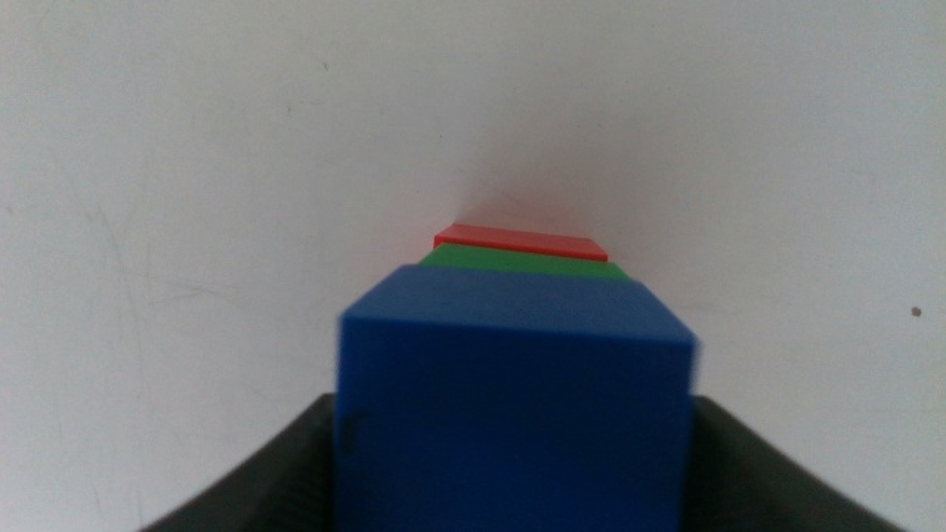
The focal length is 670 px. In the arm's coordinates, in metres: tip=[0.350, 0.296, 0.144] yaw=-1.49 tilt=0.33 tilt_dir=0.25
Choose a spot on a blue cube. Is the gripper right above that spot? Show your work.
Blue cube: pixel (518, 399)
Spot straight below the gripper: (504, 449)
Gap right in the picture ≈ 0.002 m
Gap up in the picture ≈ 0.014 m
Picture right, in the arm's axes = (cos(yaw), sin(yaw)) = (cos(-1.49), sin(-1.49)) = (0.081, -0.997)
Picture up, in the arm's axes = (-sin(yaw), cos(yaw)) = (0.997, 0.081)
Move = gap right · picture right + gap up · picture up = 0.002 · (0.081, -0.997) + 0.014 · (0.997, 0.081) = (0.014, -0.001) m
New position = tip + move = (0.350, 0.296) + (0.014, -0.001) = (0.364, 0.295) m
Distance to move = √(0.014² + (-0.001)²) = 0.014 m
Lined up (within 0.02 m)? 0.014 < 0.02, so yes
